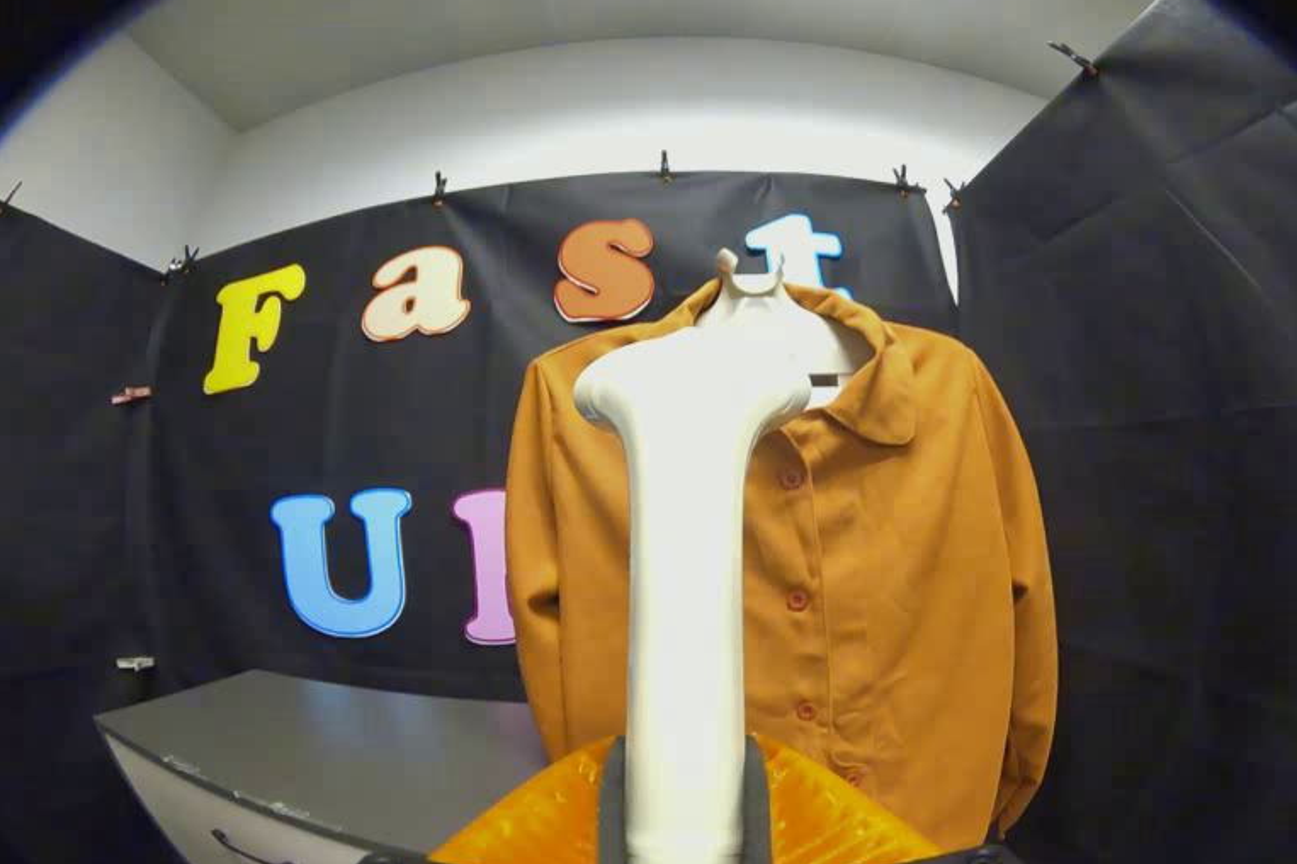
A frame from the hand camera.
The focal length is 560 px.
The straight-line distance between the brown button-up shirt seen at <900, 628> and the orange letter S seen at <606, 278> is ninety-one centimetres.
